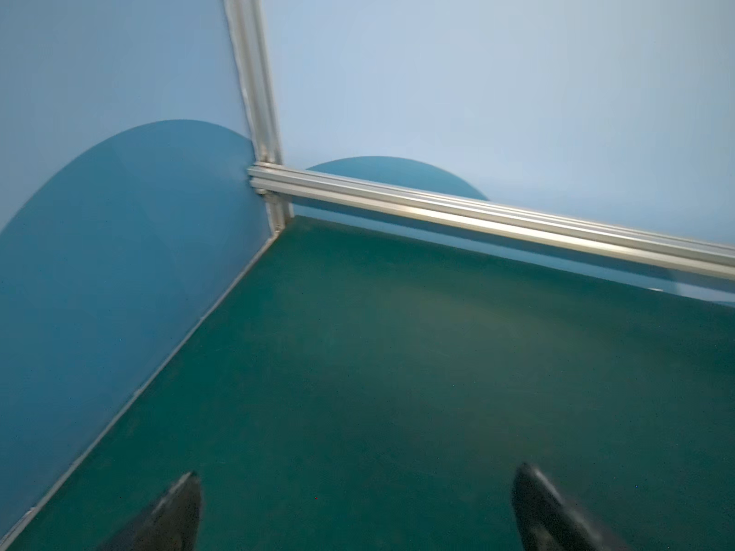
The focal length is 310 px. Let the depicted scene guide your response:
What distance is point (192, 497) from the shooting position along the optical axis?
0.078 m

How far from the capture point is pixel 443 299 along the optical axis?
43.3cm

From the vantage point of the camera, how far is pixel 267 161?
512mm

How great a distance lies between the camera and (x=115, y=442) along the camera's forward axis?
0.894 ft

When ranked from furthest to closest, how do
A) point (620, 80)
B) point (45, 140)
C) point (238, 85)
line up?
point (238, 85) → point (620, 80) → point (45, 140)

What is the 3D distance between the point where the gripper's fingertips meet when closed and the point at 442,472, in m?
0.226

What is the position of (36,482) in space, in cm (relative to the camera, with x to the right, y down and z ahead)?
(-30.9, 17.9, 25.9)

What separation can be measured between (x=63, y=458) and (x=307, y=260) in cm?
34.4

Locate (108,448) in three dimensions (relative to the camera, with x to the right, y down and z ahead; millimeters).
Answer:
(-245, 153, 269)

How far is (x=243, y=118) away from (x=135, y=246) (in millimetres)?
236

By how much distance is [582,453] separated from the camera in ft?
0.969

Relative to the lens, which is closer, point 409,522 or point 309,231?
point 409,522

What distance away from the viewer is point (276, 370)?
0.339 meters

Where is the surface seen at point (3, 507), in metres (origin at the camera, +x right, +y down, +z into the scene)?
(-0.315, 0.186, 0.236)

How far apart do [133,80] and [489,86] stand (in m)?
0.405

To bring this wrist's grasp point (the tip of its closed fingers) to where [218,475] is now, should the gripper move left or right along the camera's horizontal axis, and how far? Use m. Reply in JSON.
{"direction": "left", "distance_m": 0.130}

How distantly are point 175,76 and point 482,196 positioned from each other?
422mm

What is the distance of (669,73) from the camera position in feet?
1.175

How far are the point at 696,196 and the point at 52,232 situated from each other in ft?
2.345

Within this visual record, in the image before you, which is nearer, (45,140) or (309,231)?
(45,140)

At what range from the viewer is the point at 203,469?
262 mm

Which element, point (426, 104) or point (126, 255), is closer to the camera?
point (126, 255)

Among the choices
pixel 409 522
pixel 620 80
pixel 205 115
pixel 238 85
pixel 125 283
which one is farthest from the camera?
pixel 238 85

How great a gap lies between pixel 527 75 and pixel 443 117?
0.099 metres

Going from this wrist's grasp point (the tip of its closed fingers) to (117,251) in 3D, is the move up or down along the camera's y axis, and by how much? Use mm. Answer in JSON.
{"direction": "up", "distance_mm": 82}

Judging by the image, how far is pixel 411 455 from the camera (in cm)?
28.2

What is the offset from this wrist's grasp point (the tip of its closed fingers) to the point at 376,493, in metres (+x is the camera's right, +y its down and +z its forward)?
(0.012, 0.121, 0.168)
